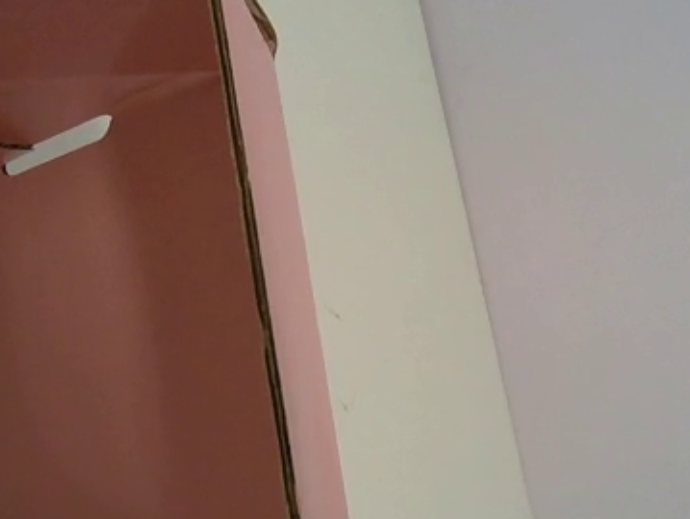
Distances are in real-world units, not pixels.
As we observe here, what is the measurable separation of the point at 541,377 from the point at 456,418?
112mm

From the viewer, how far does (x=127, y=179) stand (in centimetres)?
15.6

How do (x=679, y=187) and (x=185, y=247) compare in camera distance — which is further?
(x=679, y=187)

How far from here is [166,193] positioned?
154mm

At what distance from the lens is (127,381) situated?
6.05 inches

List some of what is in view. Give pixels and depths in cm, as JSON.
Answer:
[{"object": "paper box", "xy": [85, 406], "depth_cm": 15.5}]

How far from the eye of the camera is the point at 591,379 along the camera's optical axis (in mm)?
503

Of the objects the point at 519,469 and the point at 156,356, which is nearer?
the point at 156,356

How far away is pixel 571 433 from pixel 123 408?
1.383 ft

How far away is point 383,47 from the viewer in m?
0.444

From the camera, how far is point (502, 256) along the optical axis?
0.523m

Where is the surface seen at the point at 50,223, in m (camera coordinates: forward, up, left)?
(0.160, 0.008, 0.063)

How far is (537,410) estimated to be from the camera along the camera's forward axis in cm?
52.3

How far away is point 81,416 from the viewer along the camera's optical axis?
156mm

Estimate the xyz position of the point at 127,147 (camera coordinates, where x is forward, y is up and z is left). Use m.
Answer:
(0.156, 0.023, 0.045)

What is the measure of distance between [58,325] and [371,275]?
0.222 metres

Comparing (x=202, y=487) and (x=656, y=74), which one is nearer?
(x=202, y=487)

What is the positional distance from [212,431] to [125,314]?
0.102 ft
